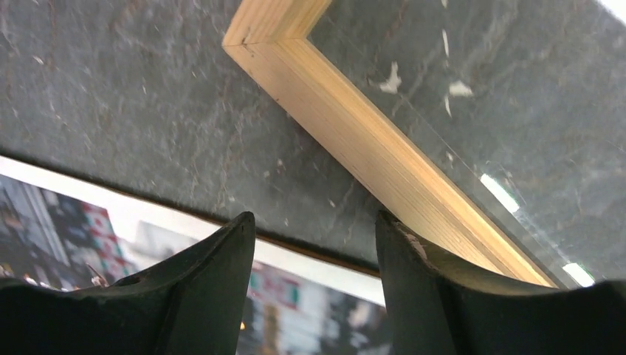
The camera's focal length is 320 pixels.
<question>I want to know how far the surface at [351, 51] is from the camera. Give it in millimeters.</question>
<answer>Around 123 millimeters.</answer>
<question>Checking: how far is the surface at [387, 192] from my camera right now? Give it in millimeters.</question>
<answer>Around 124 millimeters.</answer>
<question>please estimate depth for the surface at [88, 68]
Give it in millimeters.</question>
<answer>Around 171 millimeters.</answer>
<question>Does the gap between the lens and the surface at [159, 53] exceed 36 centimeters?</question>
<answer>No.</answer>
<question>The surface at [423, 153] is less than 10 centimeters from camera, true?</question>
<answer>No.</answer>
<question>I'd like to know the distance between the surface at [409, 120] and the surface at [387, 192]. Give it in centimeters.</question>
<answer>Around 3.0 centimeters.</answer>
